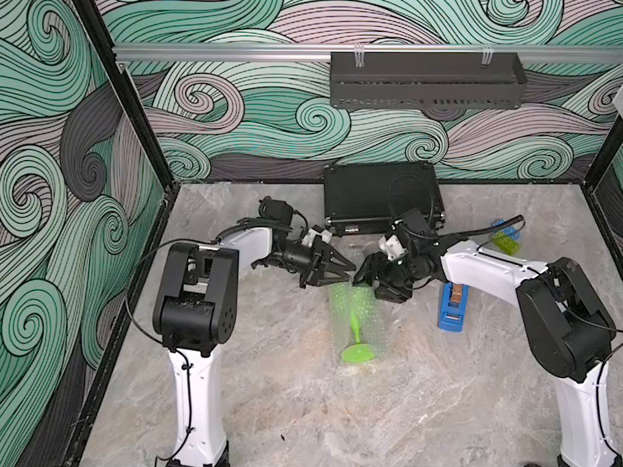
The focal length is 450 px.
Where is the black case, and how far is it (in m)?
(383, 207), 0.816 m
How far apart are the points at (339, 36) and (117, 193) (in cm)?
62.5
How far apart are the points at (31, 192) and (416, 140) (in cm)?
85.0
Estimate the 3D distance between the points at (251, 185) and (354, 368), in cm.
59.9
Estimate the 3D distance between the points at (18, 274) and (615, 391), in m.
1.106
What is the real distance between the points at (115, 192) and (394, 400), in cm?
77.0
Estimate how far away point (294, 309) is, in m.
0.991
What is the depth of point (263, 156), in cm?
123.4
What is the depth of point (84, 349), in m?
0.908
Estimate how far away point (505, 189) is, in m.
1.234
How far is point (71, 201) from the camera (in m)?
0.878
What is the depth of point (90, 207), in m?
0.938
